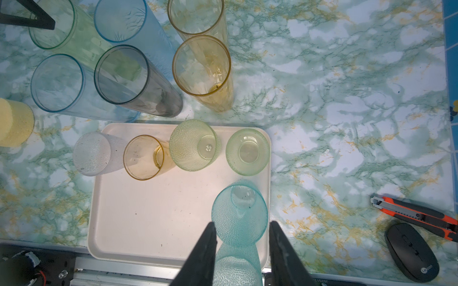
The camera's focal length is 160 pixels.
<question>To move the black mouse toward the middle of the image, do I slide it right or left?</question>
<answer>left</answer>
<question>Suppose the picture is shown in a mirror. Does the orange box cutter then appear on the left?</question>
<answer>yes</answer>
